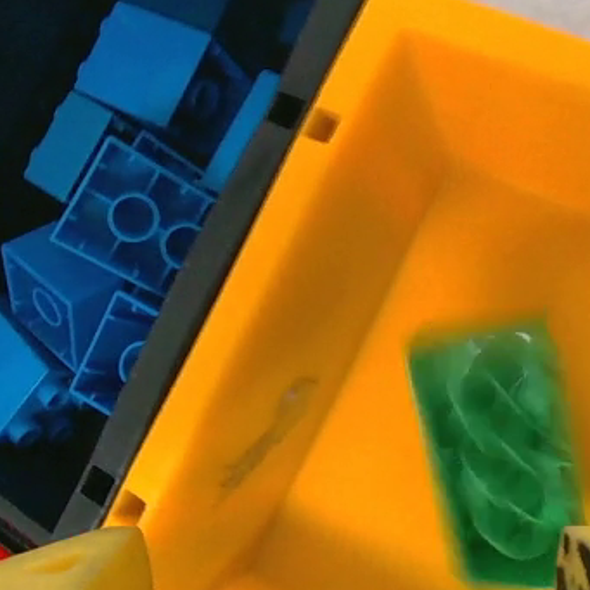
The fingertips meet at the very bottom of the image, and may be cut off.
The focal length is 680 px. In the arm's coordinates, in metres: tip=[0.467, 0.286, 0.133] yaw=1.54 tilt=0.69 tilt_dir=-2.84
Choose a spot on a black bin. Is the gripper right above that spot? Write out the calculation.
Black bin: pixel (230, 253)
Where the gripper would land: (434, 507)
Gap right in the picture ≈ -0.034 m
Gap up in the picture ≈ 0.055 m
Picture right, in the arm's axes = (cos(yaw), sin(yaw)) = (cos(1.54), sin(1.54)) = (0.031, 1.000)
Picture up, in the arm's axes = (-sin(yaw), cos(yaw)) = (-1.000, 0.031)
Move = gap right × picture right + gap up × picture up = -0.034 × (0.031, 1.000) + 0.055 × (-1.000, 0.031) = (-0.056, -0.032) m
New position = tip + move = (0.467, 0.286) + (-0.056, -0.032) = (0.411, 0.254) m
Length of the move = √((-0.056)² + (-0.032)²) = 0.064 m
Lined up (within 0.02 m)? 0.064 ≥ 0.02, so no
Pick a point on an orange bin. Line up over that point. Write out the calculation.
Orange bin: pixel (300, 410)
Where the gripper would land: (434, 507)
Gap right in the picture ≈ -0.037 m
Gap up in the picture ≈ 0.024 m
Picture right, in the arm's axes = (cos(yaw), sin(yaw)) = (cos(1.54), sin(1.54)) = (0.031, 1.000)
Picture up, in the arm's axes = (-sin(yaw), cos(yaw)) = (-1.000, 0.031)
Move = gap right × picture right + gap up × picture up = -0.037 × (0.031, 1.000) + 0.024 × (-1.000, 0.031) = (-0.025, -0.036) m
New position = tip + move = (0.467, 0.286) + (-0.025, -0.036) = (0.442, 0.250) m
Length of the move = √((-0.025)² + (-0.036)²) = 0.044 m
Lined up before the move (within 0.02 m)? 0.044 ≥ 0.02, so no
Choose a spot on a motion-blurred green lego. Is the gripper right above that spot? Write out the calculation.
Motion-blurred green lego: pixel (500, 450)
Where the gripper would land: (434, 507)
Gap right in the picture ≈ 0.017 m
Gap up in the picture ≈ 0.014 m
Picture right, in the arm's axes = (cos(yaw), sin(yaw)) = (cos(1.54), sin(1.54)) = (0.031, 1.000)
Picture up, in the arm's axes = (-sin(yaw), cos(yaw)) = (-1.000, 0.031)
Move = gap right × picture right + gap up × picture up = 0.017 × (0.031, 1.000) + 0.014 × (-1.000, 0.031) = (-0.013, 0.017) m
New position = tip + move = (0.467, 0.286) + (-0.013, 0.017) = (0.454, 0.303) m
Length of the move = √((-0.013)² + 0.017²) = 0.021 m
Lined up (within 0.02 m)? 0.021 ≥ 0.02, so no
